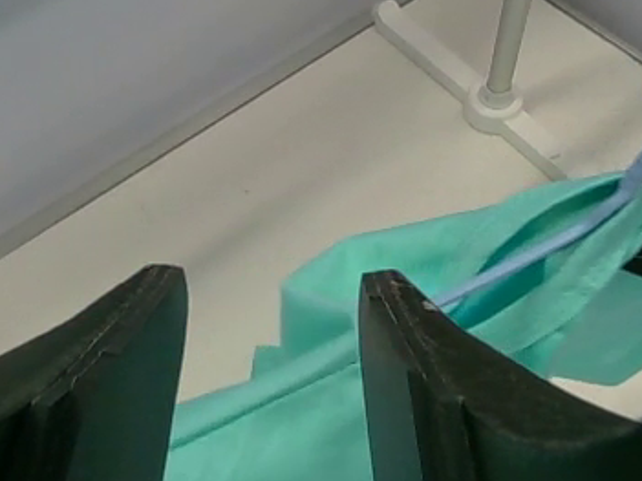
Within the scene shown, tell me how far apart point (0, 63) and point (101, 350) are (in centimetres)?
57.4

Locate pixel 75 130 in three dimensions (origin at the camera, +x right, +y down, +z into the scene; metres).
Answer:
(-0.244, -0.109, 0.696)

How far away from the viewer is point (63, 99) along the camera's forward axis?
65.9 centimetres

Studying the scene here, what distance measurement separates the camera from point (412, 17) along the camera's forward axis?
85.0 cm

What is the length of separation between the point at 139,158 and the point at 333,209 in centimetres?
22.0

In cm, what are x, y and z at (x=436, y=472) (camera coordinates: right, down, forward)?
(1.2, 2.4, 7.7)

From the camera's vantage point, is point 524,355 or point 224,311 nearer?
point 524,355

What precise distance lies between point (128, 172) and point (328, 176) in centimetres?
21.2

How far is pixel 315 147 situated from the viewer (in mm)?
757

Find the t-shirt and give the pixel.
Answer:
(266, 480)

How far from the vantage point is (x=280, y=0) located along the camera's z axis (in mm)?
760

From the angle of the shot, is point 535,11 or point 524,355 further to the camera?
point 535,11

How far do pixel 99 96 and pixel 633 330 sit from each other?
0.528 meters

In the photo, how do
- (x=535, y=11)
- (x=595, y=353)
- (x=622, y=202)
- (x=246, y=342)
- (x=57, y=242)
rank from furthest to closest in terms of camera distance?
1. (x=535, y=11)
2. (x=57, y=242)
3. (x=246, y=342)
4. (x=595, y=353)
5. (x=622, y=202)

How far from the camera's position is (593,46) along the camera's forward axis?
81.5cm

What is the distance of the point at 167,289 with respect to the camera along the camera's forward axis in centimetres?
13.1

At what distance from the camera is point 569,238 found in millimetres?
222

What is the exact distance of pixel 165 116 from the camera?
2.519 ft
